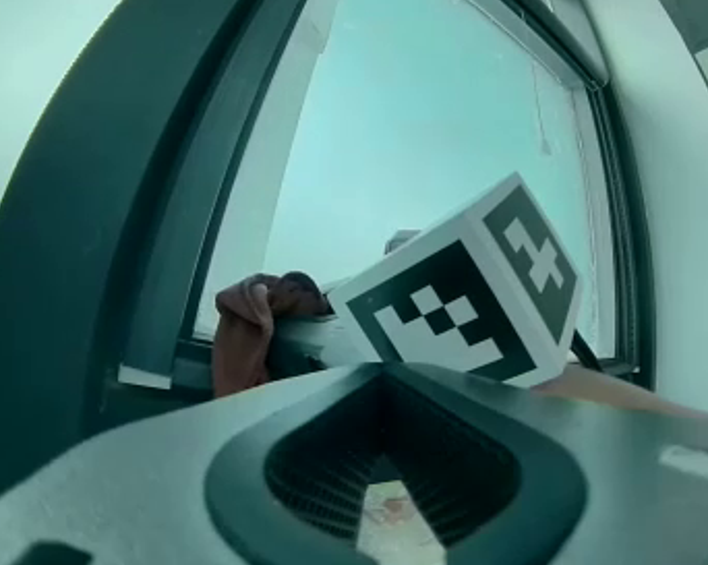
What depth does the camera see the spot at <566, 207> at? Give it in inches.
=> Approx. 22.8 inches.
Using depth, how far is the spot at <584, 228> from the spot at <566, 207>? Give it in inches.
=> Approx. 3.9 inches.
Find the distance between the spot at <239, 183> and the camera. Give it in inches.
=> Approx. 11.2 inches.
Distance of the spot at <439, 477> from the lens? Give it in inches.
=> Approx. 3.6 inches.
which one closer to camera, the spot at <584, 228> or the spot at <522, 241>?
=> The spot at <522, 241>.
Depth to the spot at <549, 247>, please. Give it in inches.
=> Approx. 4.6 inches.
